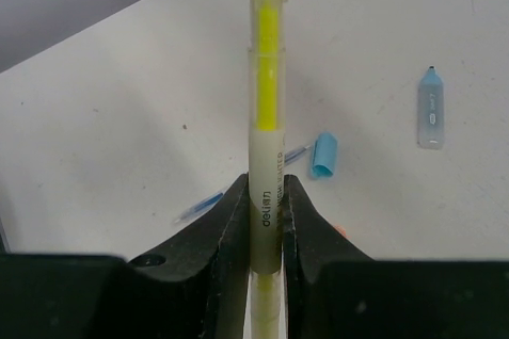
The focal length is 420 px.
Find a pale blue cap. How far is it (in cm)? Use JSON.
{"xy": [324, 154], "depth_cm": 39.9}
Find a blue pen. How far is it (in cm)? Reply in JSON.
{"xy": [299, 151], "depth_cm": 42.3}
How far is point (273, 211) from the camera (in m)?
0.116
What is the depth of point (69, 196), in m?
0.430
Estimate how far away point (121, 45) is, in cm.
55.3
